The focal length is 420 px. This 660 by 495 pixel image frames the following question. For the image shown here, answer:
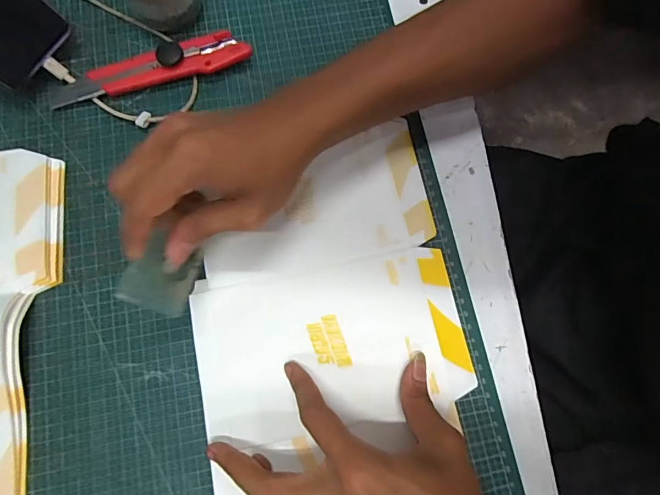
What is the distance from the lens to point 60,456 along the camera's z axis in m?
0.291

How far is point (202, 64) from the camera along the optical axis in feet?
1.171

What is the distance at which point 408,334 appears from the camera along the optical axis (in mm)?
310

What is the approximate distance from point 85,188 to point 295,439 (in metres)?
0.256

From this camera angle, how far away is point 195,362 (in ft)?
1.011

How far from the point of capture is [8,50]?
33.7 centimetres

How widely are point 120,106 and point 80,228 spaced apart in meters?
0.111

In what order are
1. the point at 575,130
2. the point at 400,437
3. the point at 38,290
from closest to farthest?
the point at 400,437, the point at 38,290, the point at 575,130

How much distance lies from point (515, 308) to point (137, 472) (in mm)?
298

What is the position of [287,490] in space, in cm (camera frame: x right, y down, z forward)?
(-2.5, 14.3, 24.7)

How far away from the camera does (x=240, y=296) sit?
1.038ft

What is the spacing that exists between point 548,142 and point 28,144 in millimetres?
1170

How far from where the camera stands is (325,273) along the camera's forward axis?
320 mm

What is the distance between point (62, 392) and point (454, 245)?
311 mm

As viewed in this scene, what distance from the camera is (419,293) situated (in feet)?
1.033

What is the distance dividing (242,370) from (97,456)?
0.372 ft

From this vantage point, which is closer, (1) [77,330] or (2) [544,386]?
(1) [77,330]

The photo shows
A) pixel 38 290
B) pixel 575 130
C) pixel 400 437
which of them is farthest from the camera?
pixel 575 130

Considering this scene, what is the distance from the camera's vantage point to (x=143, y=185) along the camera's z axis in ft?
0.769

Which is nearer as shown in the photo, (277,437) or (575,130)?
(277,437)

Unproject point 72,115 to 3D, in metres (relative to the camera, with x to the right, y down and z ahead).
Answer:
(-0.220, -0.113, 0.359)

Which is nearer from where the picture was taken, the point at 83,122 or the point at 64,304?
the point at 64,304

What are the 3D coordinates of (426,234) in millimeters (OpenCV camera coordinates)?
(76, -10, 332)
